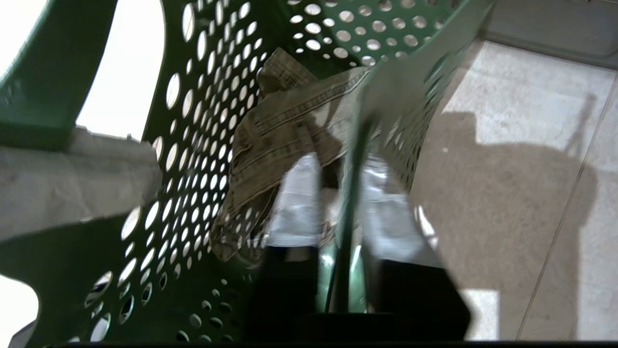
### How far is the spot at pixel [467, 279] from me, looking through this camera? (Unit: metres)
0.457 metres

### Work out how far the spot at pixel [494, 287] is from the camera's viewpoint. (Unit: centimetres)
44.6 centimetres

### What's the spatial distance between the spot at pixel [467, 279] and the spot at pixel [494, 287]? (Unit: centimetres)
3.7 centimetres

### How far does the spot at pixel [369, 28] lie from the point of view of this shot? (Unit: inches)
9.1 inches

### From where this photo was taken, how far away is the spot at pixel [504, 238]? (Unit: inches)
17.5 inches

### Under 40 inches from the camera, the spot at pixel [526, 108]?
Yes

